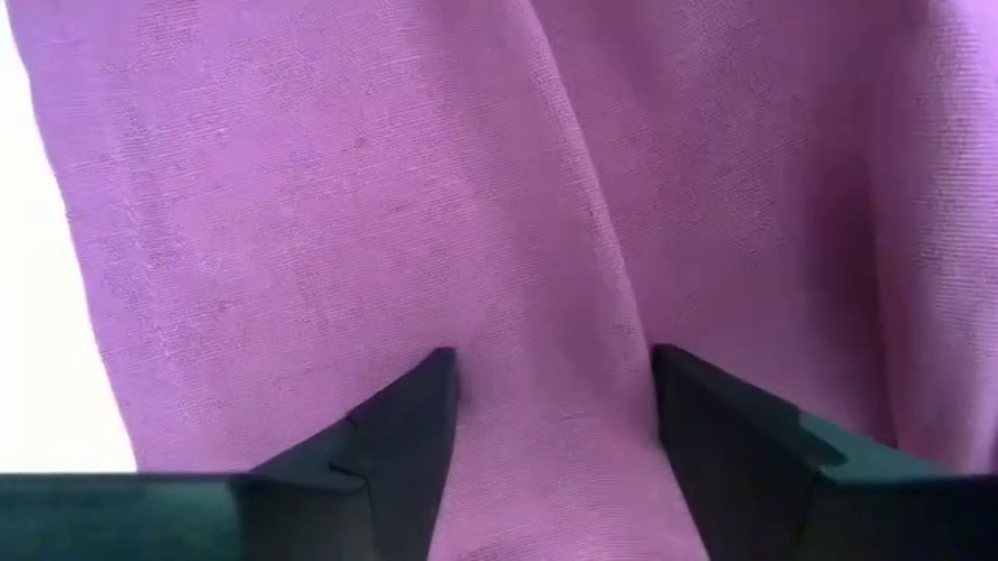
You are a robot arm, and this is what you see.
sideways + vertical offset from gripper axis to the cloth near (470, 204)
Give it in inches.
left by 0.7 inches, up by 1.4 inches

Along the approach axis only, how far from the fingertips to the cloth near (470, 204) (inches)?
0.4 inches

